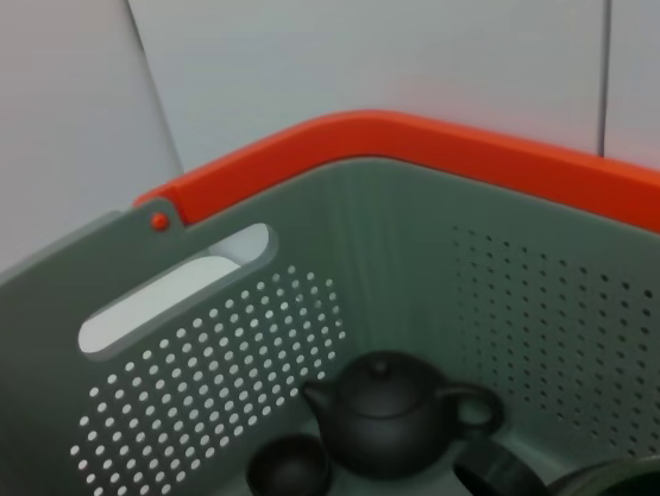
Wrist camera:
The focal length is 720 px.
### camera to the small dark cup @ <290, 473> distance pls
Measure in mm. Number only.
427

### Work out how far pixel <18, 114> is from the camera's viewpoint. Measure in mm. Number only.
566

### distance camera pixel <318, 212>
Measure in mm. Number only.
403

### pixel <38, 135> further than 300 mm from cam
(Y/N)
Y

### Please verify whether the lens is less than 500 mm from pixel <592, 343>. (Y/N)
Y

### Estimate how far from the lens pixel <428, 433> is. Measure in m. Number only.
0.411

